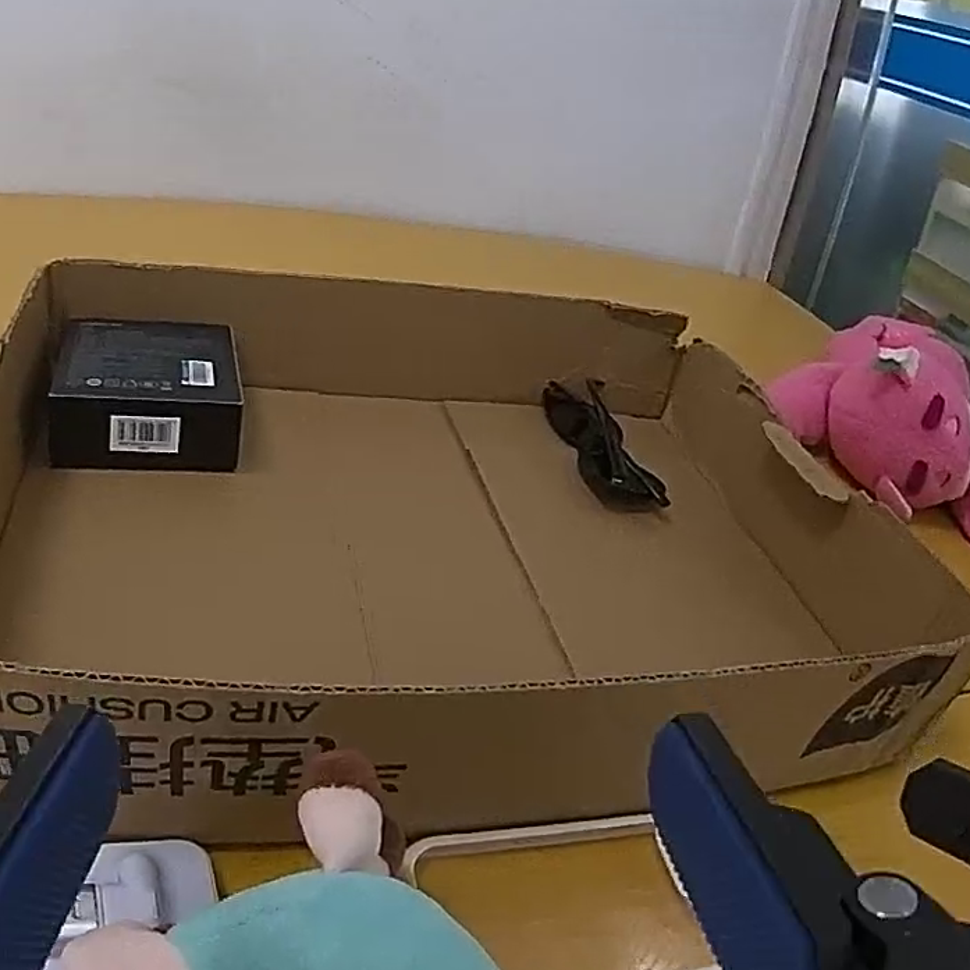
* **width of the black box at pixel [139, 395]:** 9.7 cm
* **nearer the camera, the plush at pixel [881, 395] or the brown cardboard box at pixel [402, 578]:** The brown cardboard box
